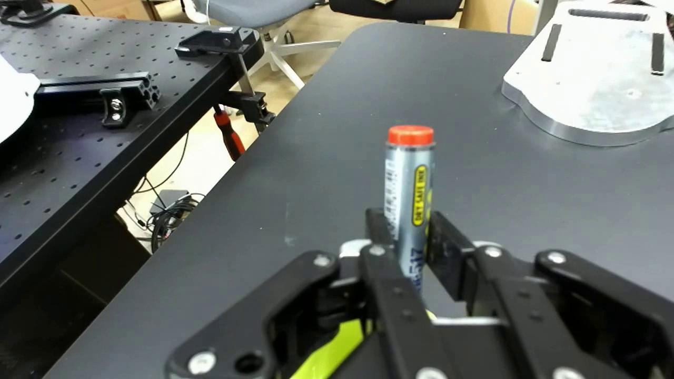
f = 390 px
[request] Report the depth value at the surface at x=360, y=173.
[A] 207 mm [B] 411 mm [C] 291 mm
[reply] [B] 411 mm
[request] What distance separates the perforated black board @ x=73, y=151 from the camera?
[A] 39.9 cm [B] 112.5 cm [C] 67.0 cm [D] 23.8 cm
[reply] [A] 39.9 cm
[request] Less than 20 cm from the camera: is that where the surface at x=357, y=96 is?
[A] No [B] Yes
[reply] [A] No
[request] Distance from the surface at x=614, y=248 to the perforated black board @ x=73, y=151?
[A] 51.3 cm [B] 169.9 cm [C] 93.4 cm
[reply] [A] 51.3 cm
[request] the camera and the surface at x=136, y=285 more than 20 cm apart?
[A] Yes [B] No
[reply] [A] Yes
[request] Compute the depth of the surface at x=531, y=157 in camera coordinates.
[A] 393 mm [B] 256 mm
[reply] [A] 393 mm
